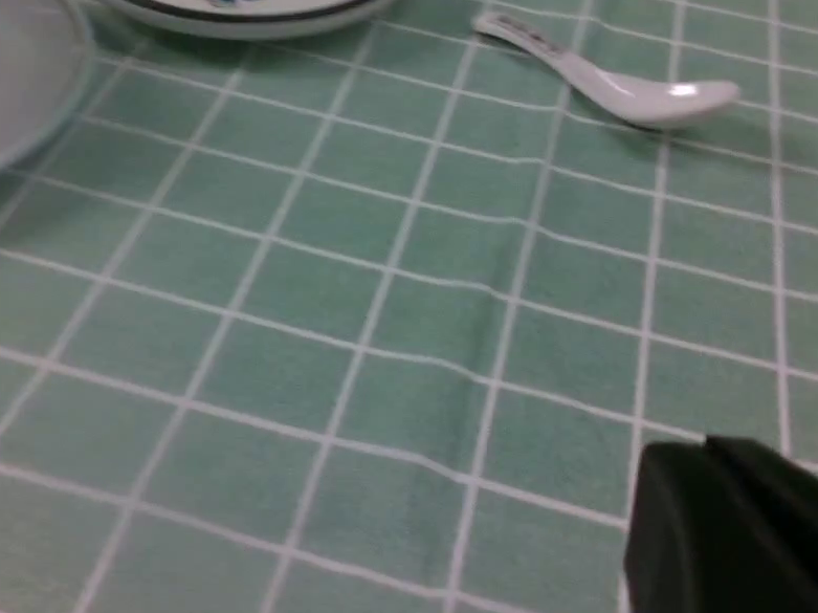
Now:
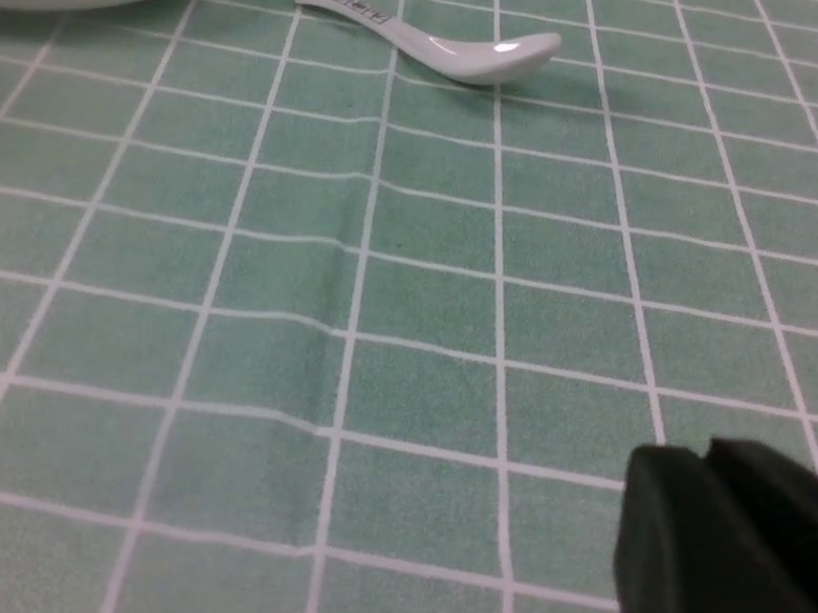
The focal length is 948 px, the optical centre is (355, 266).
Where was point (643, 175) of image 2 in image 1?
[805, 233]
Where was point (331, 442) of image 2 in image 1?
[468, 490]
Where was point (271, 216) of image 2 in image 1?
[430, 257]
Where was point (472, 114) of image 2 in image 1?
[638, 158]
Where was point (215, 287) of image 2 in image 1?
[372, 327]
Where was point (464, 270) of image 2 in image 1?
[611, 325]
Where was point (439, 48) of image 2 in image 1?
[612, 87]
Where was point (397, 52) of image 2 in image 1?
[569, 89]
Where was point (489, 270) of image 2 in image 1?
[636, 326]
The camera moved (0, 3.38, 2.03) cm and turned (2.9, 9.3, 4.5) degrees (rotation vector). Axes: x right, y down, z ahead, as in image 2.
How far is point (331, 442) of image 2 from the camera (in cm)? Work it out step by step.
In image 1: (468, 490)
Lens distortion: small
With the camera's turn undone = (468, 490) rotated by (-2.9, -9.3, -4.5) degrees = (333, 536)
Disparity in y = 536 − 442 = 94 px
Pixels from centre = 536 − 266 = 270 px
Depth = (focal length × move down − pixels from centre × move ahead) ÷ disparity = (948 × 3.38 − 270 × 2.03) ÷ 94 = (3204.24 − 548.1) ÷ 94 = 2656.14 ÷ 94 = 28.3 cm
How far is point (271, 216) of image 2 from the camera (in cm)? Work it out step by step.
In image 1: (430, 257)
Lens distortion: small
With the camera's turn undone = (430, 257) rotated by (-2.9, -9.3, -4.5) degrees = (277, 305)
Disparity in y = 305 − 216 = 89 px
Pixels from centre = 305 − 266 = 39 px
Depth = (focal length × move down − pixels from centre × move ahead) ÷ disparity = (948 × 3.38 − 39 × 2.03) ÷ 89 = (3204.24 − 79.17) ÷ 89 = 3125.07 ÷ 89 = 35.1 cm
